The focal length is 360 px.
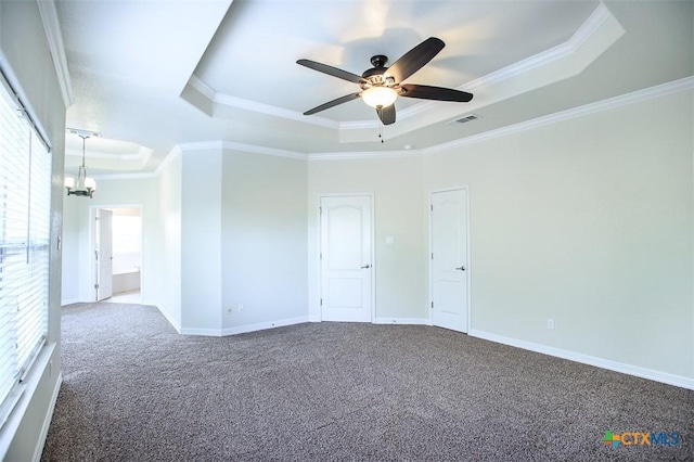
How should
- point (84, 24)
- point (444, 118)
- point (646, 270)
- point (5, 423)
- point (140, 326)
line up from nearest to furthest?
point (5, 423)
point (84, 24)
point (646, 270)
point (444, 118)
point (140, 326)

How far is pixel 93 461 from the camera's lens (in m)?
2.21

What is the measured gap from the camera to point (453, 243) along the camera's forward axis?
17.1ft

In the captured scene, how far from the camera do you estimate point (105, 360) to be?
399 cm

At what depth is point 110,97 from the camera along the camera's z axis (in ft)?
11.5

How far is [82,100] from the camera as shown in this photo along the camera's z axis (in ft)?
11.7

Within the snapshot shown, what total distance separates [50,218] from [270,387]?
2233 mm

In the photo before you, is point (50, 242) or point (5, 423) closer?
point (5, 423)

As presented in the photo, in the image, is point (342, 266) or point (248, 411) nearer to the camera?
point (248, 411)

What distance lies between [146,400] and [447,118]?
13.5 ft

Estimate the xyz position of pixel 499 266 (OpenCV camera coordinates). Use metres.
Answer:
(1.97, 0.46, 4.62)

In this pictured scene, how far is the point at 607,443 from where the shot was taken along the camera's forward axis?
2389 millimetres

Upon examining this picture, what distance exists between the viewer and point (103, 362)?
3924 mm

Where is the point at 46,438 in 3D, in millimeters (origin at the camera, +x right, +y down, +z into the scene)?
(-2049, 1414, 2438)

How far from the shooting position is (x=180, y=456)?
2.25 metres

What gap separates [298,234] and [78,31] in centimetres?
372

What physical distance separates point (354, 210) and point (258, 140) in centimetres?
182

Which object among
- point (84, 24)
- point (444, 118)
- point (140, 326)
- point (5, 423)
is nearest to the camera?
point (5, 423)

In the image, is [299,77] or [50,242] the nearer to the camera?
[50,242]

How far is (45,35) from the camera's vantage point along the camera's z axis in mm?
2238

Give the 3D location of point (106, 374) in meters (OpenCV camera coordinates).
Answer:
(-2.40, 1.44, 3.58)

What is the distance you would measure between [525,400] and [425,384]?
822 mm

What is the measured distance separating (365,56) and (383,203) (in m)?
2.74
